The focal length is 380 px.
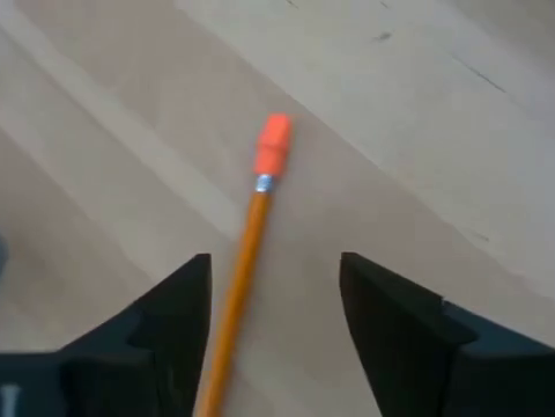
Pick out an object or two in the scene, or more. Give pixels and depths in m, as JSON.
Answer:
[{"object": "orange pencil", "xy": [254, 220], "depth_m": 0.146}]

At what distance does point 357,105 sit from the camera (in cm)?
15.1

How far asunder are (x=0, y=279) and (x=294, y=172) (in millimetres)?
132

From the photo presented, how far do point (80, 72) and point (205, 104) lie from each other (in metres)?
0.061

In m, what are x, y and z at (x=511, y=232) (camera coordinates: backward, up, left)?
(-0.141, -0.009, -0.084)

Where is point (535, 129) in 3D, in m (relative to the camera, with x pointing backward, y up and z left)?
(-0.145, 0.029, -0.096)

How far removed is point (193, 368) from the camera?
0.081 m

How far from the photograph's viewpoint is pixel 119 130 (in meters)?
0.157

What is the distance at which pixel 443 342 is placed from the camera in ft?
0.210

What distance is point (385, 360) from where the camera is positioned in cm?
8.4

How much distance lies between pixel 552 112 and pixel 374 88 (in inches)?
2.55

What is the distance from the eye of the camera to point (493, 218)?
0.467ft

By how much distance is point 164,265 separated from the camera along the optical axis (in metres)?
0.148

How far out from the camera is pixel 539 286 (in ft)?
0.453

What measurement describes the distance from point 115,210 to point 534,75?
0.568ft
